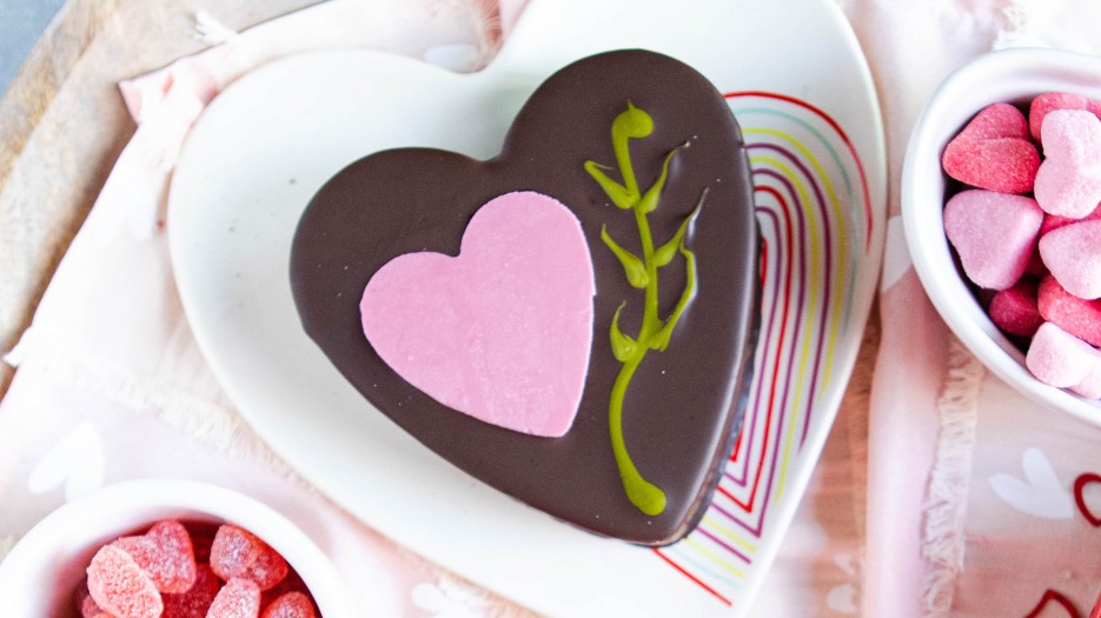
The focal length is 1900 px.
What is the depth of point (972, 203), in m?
0.41
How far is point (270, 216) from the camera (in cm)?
45.8
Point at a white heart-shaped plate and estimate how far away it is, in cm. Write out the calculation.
Location: (473, 117)
Opposite edges: (234, 398), (877, 131)
Size in the image = √((877 - 234)² + (398 - 131)²) = 696 px
Actual size ≈ 16.8 cm
Depth = focal length × actual size / size in the image = 1900 × 16.8 / 696 = 45.9 cm
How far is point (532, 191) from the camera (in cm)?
43.0
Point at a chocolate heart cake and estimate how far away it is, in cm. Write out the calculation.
Location: (555, 297)
Opposite edges: (294, 248), (753, 331)
Size in the image = √((753 - 294)² + (331 - 248)²) = 466 px
Actual size ≈ 10.6 cm
Depth = focal length × actual size / size in the image = 1900 × 10.6 / 466 = 43.2 cm
